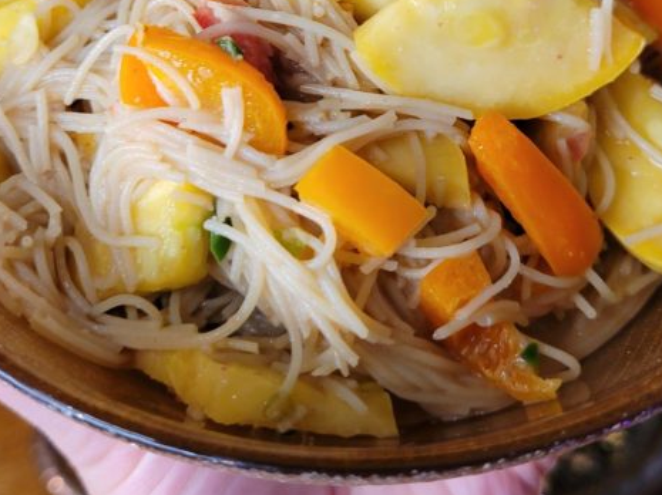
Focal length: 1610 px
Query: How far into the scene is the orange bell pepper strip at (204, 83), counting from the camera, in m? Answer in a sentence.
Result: The range from the camera to the orange bell pepper strip at (204, 83) is 0.294 meters.
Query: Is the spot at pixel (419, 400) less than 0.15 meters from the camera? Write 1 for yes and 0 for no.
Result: 0
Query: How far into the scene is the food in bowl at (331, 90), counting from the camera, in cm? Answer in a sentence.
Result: The z-distance from the camera to the food in bowl at (331, 90) is 30.2 centimeters.
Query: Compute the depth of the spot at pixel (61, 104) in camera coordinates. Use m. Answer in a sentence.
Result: The camera is separated from the spot at pixel (61, 104) by 0.310 meters.
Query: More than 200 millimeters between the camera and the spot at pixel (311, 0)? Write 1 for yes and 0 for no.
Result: 1
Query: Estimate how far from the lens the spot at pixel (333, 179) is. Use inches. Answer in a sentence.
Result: The estimated depth of the spot at pixel (333, 179) from the camera is 11.2 inches.
